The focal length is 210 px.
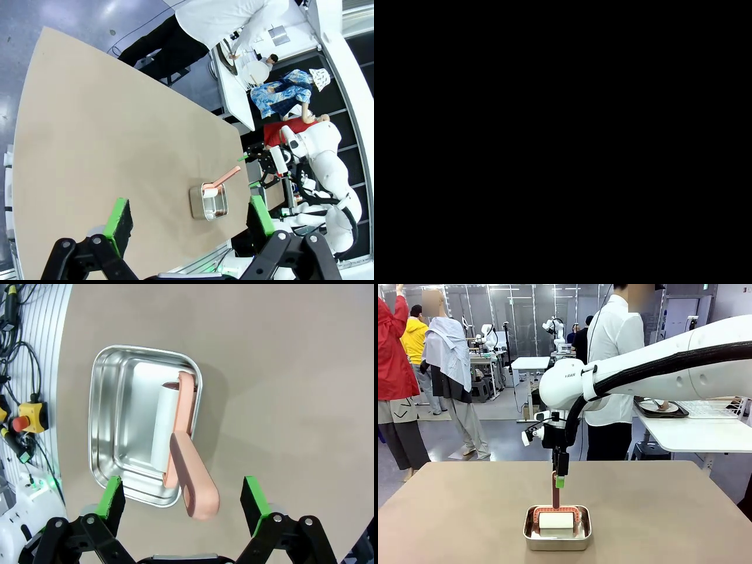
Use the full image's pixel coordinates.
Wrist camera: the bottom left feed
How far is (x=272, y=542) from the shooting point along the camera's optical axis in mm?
77

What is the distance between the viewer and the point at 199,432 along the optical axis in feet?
0.903

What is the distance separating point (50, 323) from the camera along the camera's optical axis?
0.432m

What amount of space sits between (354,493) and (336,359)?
0.678 feet

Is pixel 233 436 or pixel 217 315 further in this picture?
pixel 233 436

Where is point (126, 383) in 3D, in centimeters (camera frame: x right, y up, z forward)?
(-8.3, 6.0, 27.7)

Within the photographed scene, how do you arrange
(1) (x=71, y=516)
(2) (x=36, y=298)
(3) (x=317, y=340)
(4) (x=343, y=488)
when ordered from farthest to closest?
(2) (x=36, y=298) > (1) (x=71, y=516) > (4) (x=343, y=488) > (3) (x=317, y=340)

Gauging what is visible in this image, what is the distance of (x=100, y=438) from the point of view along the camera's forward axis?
10.63 inches

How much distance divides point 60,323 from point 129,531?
20.16 inches

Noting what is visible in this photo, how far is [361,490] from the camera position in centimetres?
24.3

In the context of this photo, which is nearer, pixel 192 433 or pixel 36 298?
pixel 192 433

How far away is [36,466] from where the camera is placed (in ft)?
1.898

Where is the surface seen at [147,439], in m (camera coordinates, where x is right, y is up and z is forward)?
(-0.055, -0.016, 0.293)

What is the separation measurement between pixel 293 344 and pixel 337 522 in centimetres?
29.0

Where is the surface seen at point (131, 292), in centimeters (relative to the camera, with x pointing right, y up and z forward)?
(-7.7, 18.4, 24.2)

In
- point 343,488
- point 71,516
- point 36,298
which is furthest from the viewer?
point 36,298

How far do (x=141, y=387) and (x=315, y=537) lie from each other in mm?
255

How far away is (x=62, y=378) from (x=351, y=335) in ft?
1.409

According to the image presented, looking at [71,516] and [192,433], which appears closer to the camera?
[192,433]

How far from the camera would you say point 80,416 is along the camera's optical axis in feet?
1.013

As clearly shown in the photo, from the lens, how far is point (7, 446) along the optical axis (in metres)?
0.598

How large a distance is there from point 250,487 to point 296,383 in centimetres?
17.1

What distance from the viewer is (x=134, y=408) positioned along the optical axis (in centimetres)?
28.5
